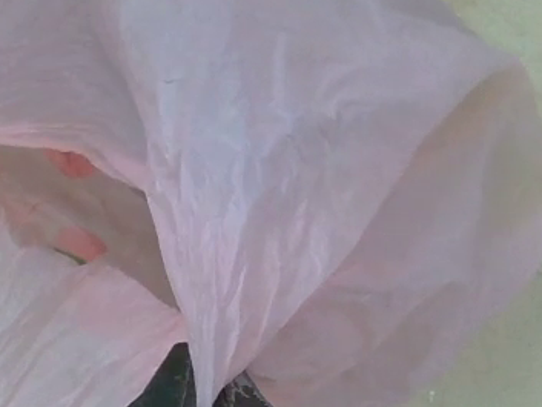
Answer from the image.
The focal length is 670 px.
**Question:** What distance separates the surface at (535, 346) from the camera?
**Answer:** 30.8 cm from the camera.

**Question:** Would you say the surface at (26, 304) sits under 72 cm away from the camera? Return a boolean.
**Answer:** True

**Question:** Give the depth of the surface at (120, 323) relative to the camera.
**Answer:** Somewhere near 29.7 cm.

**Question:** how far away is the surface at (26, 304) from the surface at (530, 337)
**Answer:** 23.4 cm or so.

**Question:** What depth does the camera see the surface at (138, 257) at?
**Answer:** Approximately 31.3 cm.

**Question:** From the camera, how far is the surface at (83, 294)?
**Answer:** It's about 30.5 cm away.

